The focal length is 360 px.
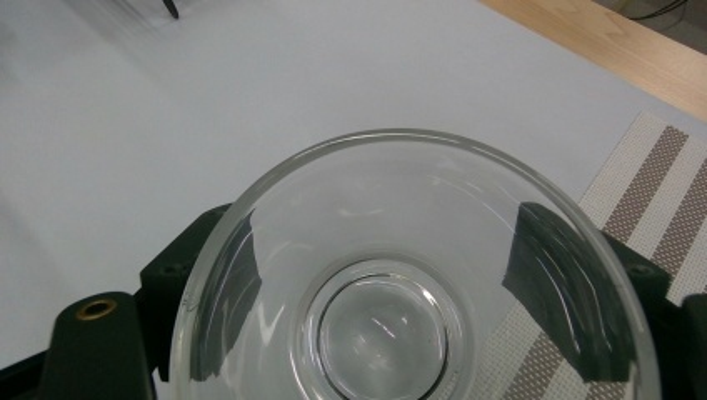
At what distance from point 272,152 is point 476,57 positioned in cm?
13.2

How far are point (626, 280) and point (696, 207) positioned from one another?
15.4 cm

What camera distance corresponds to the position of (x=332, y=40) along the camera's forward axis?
21.9 cm

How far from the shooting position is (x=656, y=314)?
6.4 centimetres

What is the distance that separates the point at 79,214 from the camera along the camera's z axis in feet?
0.557

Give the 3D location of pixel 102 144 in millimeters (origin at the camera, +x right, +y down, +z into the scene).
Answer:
(-130, -30, 187)

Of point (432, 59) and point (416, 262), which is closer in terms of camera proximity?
point (416, 262)

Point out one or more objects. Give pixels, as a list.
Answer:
- glass bowl (392, 292)

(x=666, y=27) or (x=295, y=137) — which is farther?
(x=666, y=27)

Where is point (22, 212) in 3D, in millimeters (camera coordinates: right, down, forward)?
(-156, 5, 170)

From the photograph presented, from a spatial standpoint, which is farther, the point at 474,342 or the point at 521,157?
the point at 521,157

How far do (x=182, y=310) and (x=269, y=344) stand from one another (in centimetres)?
5.3

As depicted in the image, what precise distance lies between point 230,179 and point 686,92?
28.4cm

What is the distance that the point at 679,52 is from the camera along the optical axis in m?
0.245

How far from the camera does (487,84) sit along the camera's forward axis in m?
0.205

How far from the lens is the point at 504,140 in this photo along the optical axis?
0.189m

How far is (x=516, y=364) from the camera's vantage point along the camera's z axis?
0.424 ft

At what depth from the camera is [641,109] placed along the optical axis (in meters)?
0.197
